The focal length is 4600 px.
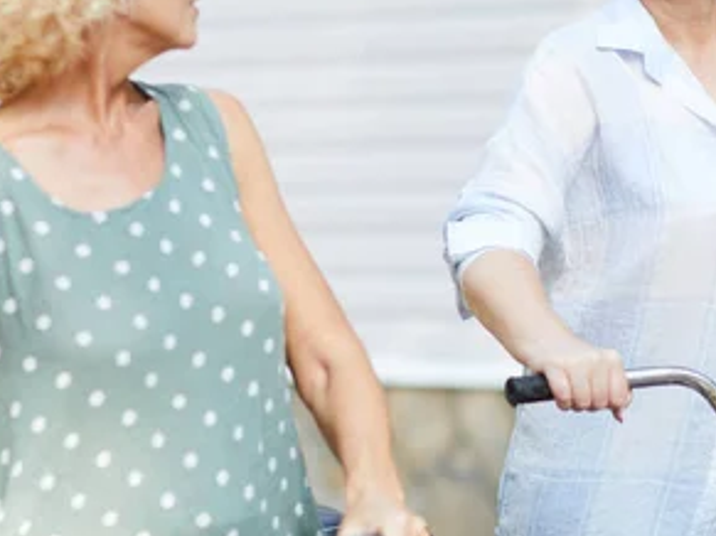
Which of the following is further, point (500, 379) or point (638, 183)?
point (500, 379)

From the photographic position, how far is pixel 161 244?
5621 millimetres

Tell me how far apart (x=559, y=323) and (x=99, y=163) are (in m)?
0.75

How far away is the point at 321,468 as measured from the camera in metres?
15.8

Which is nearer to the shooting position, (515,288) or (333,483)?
(515,288)

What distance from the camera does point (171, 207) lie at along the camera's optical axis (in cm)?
570

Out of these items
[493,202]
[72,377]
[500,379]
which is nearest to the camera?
[72,377]

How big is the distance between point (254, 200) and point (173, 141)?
16 cm

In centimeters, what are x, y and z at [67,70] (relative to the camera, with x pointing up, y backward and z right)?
(24, -566, -36)

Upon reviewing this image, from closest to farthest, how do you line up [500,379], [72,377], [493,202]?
[72,377] < [493,202] < [500,379]

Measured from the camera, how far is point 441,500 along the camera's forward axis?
604 inches

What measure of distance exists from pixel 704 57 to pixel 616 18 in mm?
161

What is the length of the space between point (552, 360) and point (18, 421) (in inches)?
29.6

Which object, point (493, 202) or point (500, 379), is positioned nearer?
point (493, 202)

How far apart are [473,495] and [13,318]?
976cm

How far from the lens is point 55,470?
5.52 metres

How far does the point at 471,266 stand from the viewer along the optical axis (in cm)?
637

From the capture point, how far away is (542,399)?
19.1 feet

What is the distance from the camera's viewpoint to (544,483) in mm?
6814

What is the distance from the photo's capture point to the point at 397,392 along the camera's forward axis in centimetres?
1536

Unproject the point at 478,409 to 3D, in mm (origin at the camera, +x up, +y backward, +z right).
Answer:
(-463, -15057, 394)

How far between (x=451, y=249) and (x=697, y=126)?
17.0 inches

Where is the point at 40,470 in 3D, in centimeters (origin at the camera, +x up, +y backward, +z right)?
(-24, -551, -38)
